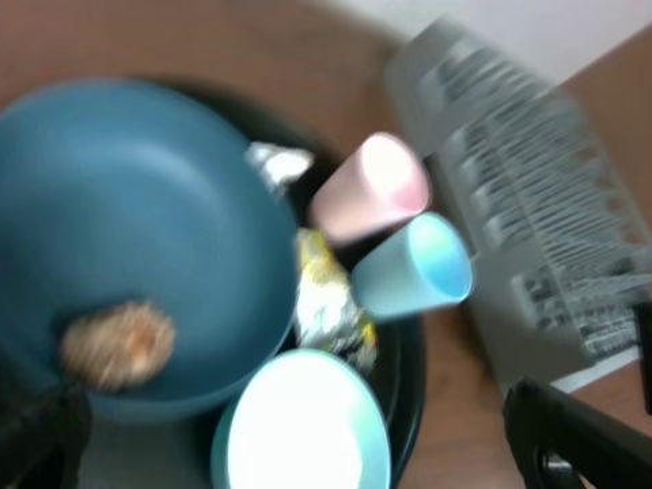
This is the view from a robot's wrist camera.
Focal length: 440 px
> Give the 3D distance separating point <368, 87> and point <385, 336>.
35.2 centimetres
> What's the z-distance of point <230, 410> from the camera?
26.5 centimetres
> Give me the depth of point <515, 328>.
49.7 centimetres
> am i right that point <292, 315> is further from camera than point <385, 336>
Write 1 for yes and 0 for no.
0
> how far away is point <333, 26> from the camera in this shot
61.2 centimetres
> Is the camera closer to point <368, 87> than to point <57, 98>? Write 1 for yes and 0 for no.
0
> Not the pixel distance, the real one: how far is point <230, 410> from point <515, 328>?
35.4 centimetres
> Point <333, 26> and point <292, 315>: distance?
47.4 centimetres
